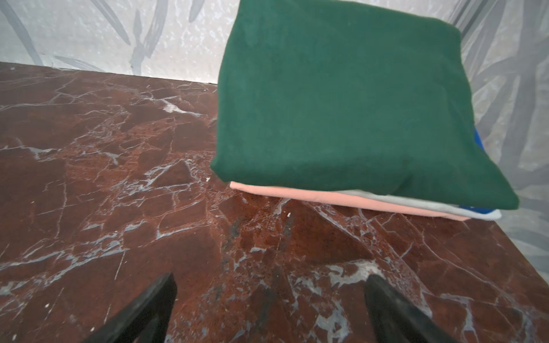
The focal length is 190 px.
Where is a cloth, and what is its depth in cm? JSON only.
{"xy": [346, 107], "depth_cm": 16.8}
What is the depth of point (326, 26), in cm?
19.8
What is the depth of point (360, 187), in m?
0.161
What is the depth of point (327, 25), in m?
0.199
